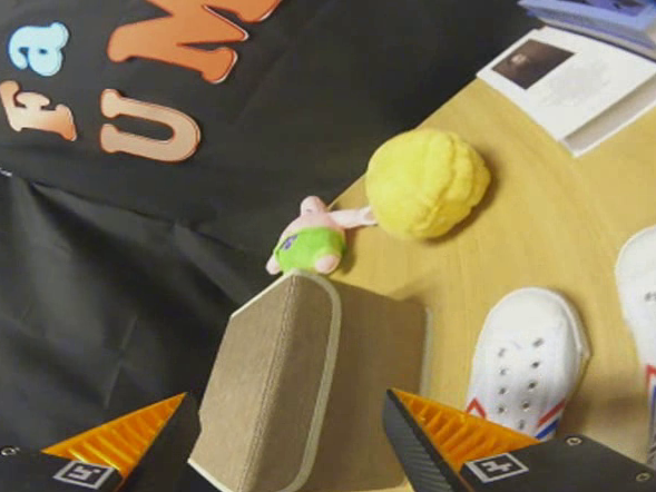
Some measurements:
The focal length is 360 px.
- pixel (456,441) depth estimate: 10 cm
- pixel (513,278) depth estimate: 29 cm
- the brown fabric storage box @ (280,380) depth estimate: 25 cm
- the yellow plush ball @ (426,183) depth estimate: 36 cm
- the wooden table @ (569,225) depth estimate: 26 cm
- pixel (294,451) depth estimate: 23 cm
